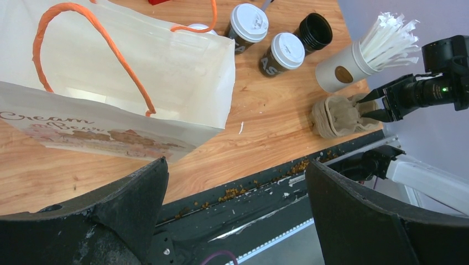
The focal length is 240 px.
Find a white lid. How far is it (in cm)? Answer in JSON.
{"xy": [287, 48], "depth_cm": 55.0}
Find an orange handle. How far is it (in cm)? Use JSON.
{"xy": [52, 13], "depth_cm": 12.1}
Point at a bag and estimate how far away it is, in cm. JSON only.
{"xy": [87, 118], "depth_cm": 24.0}
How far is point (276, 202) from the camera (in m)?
0.56
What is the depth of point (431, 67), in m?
0.45
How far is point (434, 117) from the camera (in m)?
0.74
